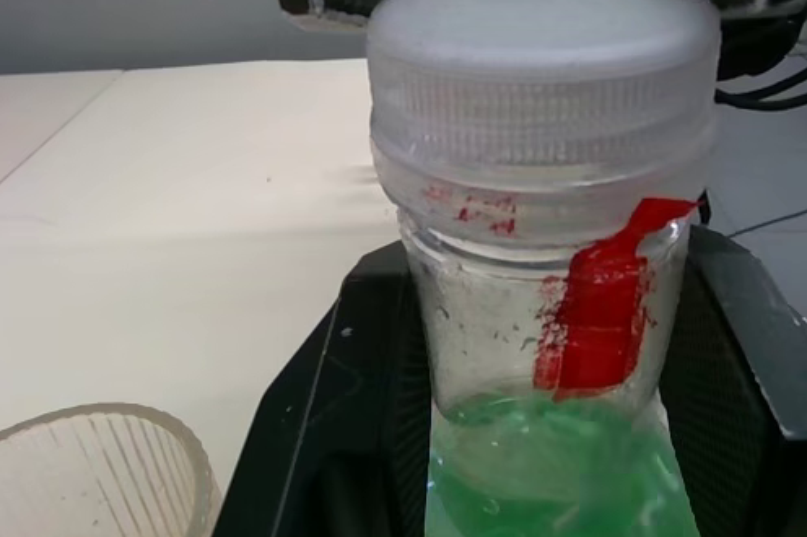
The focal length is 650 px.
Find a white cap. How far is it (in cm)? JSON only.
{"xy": [524, 77], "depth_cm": 5.3}
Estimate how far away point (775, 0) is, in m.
0.057
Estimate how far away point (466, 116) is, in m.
0.056
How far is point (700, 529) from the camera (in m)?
0.071
